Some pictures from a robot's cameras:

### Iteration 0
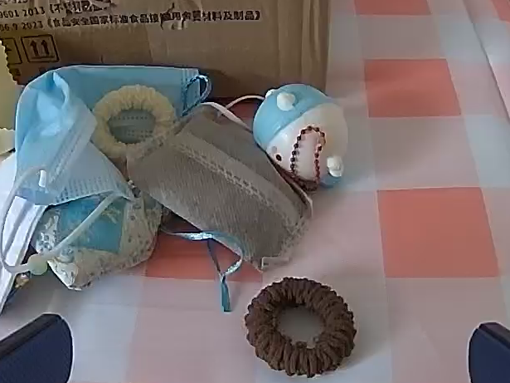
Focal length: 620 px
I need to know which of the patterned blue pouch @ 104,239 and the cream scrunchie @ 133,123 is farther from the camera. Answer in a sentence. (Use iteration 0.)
The farther one is the cream scrunchie.


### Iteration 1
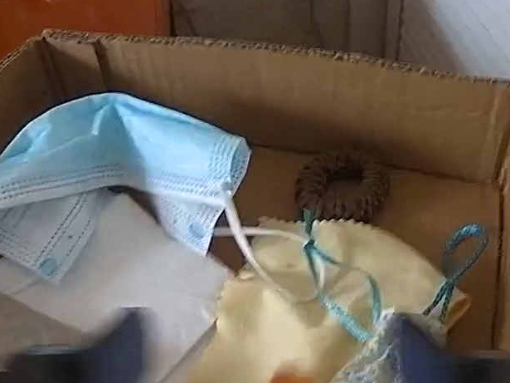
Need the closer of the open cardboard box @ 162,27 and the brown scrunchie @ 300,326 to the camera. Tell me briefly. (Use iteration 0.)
The brown scrunchie, it seems.

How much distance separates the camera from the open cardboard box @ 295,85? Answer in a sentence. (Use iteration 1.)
I'd say 28.3cm.

